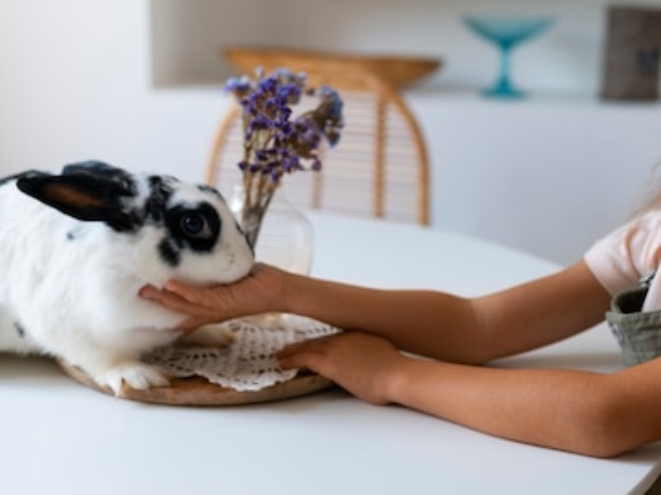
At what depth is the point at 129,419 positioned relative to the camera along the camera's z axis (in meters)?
0.97

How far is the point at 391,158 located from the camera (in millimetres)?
2568

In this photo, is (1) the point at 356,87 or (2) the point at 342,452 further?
(1) the point at 356,87

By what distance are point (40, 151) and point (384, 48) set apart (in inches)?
37.0

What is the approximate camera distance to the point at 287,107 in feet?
3.53

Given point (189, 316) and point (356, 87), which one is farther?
point (356, 87)

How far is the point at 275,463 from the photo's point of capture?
89cm

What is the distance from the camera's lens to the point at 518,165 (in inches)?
103

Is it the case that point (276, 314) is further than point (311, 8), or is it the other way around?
point (311, 8)

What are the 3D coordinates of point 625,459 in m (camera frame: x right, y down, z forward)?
(0.24, 0.17, 0.90)

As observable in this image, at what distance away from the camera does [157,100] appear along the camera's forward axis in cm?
275

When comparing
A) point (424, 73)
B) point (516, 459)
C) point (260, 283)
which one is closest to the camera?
point (516, 459)

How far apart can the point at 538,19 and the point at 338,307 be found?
1.78 m

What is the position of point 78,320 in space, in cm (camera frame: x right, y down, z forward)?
(-23, 7, 102)

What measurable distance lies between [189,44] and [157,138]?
0.37 meters

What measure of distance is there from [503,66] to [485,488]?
6.66 ft

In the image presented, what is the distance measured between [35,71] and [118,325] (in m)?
1.94

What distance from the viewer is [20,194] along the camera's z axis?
3.50 feet

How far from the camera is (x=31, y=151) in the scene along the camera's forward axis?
9.39ft

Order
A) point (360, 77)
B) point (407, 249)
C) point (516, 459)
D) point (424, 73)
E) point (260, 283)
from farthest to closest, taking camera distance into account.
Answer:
point (424, 73) → point (360, 77) → point (407, 249) → point (260, 283) → point (516, 459)

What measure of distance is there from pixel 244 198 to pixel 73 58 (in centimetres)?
176

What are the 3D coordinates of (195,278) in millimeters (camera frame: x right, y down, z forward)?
(-122, 28, 1017)

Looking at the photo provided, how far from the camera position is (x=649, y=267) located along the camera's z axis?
119 centimetres
